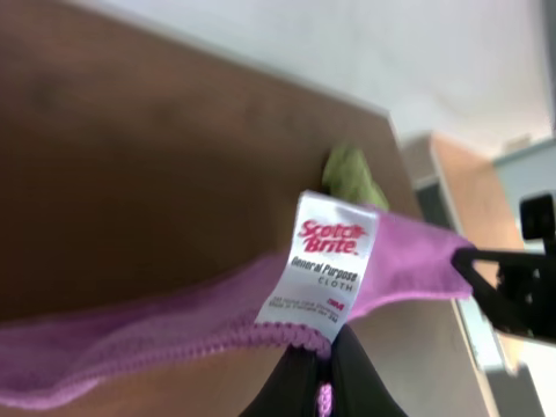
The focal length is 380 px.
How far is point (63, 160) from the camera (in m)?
0.283
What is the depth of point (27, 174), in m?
0.261
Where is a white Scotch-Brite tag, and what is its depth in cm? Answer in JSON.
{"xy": [311, 300], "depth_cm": 9.0}
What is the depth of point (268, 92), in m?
0.546
